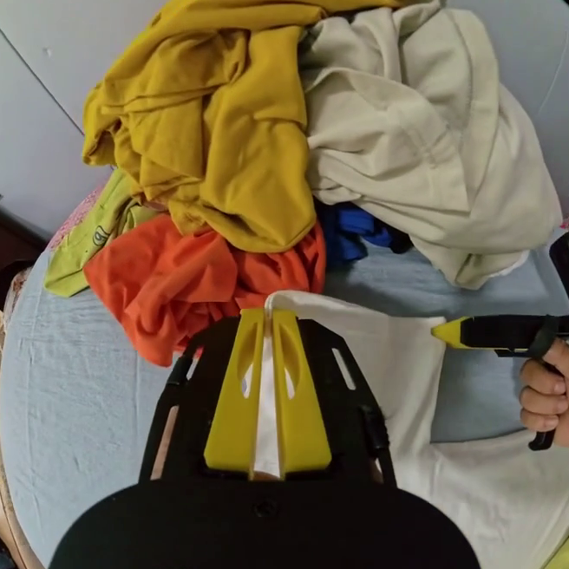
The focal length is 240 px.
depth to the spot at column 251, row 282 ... 0.308 m
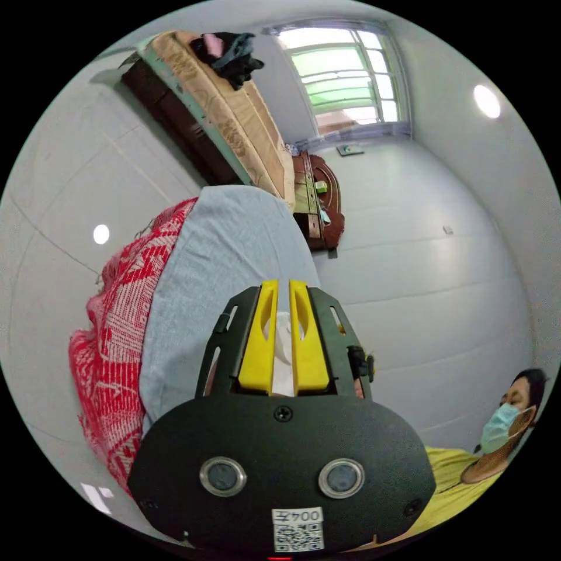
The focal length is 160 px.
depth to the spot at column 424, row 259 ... 1.606 m
